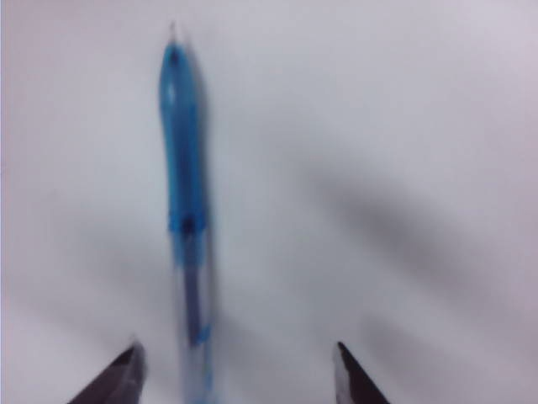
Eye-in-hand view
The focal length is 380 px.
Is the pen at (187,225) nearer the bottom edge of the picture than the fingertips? No.
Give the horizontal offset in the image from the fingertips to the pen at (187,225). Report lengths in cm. 1.8cm left.
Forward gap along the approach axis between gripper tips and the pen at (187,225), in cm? Around 3.3cm.
